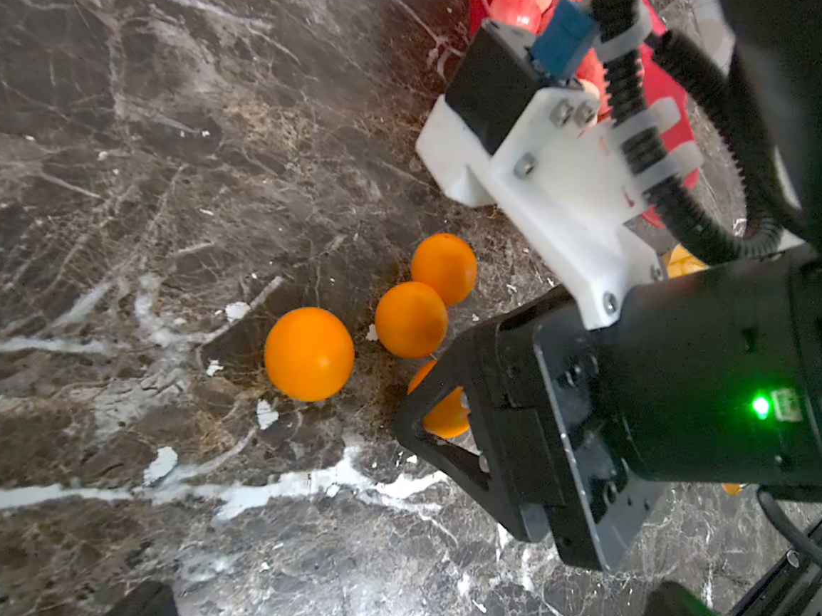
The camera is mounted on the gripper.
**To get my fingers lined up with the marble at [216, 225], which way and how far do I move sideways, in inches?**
left: 3.0

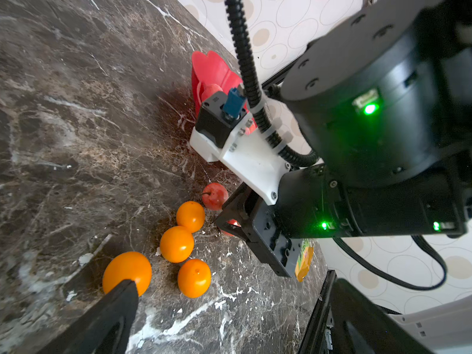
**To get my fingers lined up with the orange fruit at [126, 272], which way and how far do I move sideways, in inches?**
left: 3.0

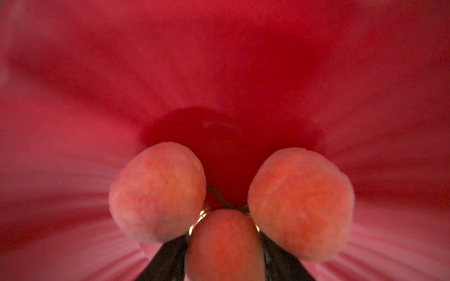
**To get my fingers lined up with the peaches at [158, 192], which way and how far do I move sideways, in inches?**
left: 1.0

